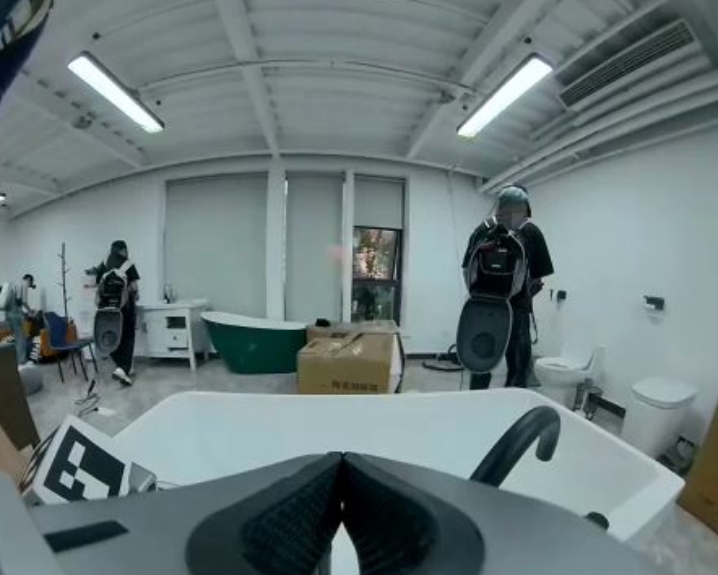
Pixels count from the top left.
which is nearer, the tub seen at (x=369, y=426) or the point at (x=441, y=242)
The tub seen at (x=369, y=426)
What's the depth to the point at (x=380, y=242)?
~3.30 meters
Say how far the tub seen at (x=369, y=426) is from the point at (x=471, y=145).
~3.28 meters
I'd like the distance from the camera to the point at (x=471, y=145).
~2.76 meters
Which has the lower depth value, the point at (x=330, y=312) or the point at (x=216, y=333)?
The point at (x=216, y=333)
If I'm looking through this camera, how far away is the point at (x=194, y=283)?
~2.87 meters
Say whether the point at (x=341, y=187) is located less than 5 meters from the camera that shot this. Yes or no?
Yes
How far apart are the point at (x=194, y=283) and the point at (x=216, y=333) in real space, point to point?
~1.04 meters
